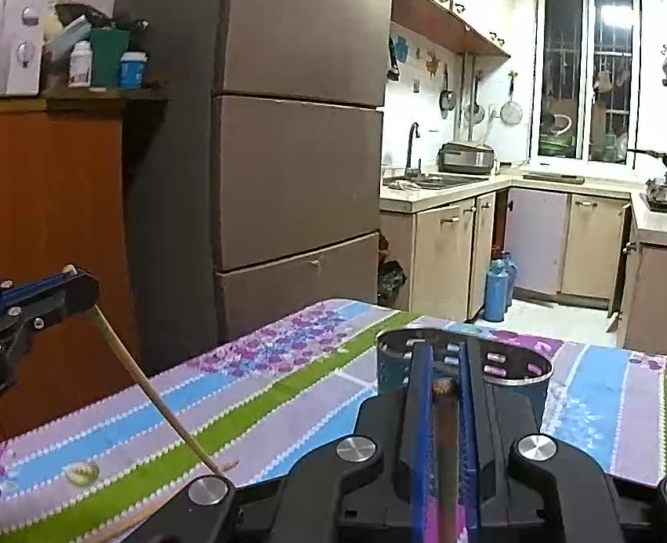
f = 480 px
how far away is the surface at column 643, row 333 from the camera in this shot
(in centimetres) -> The camera is 135.6cm from the surface at column 643, row 333.
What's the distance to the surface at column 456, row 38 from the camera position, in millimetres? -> Estimated at 2647mm.
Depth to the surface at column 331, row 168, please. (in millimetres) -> It's 1158mm away.
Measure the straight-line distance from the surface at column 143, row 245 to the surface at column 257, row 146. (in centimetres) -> Around 42.6cm, point to point.
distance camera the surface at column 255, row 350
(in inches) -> Maybe 28.2in.
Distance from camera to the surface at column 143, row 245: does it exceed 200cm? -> No
